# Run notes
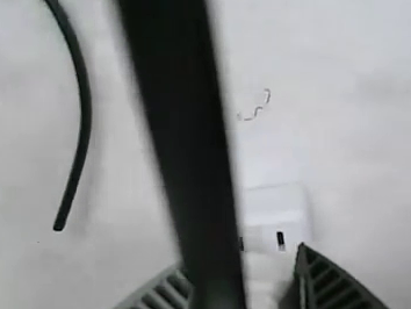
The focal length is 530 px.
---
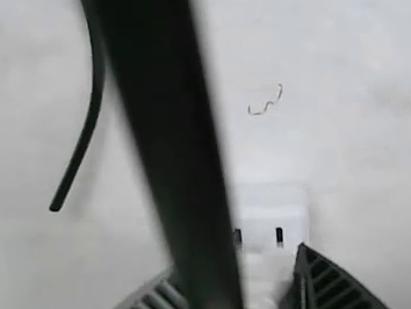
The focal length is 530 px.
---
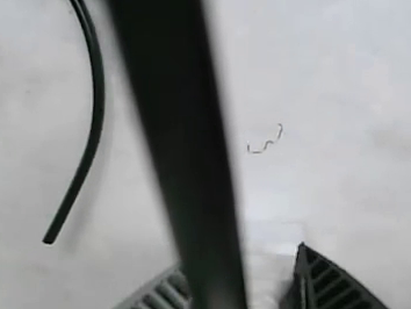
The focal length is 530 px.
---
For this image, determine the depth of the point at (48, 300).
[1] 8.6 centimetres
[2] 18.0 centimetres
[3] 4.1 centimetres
2
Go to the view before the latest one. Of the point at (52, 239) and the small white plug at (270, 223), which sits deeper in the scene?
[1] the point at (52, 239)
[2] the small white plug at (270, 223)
1
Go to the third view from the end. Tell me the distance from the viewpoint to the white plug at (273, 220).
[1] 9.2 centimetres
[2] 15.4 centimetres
2
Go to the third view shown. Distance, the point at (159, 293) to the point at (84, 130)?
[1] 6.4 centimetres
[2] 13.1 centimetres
1
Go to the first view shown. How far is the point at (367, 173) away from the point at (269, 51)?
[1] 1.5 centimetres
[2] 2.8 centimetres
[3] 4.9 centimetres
3
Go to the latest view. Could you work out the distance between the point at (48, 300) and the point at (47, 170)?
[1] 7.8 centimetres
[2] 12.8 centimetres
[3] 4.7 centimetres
3
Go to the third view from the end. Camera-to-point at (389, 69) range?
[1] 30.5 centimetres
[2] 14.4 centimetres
2
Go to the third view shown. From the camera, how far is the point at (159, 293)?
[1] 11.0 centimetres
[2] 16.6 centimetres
1
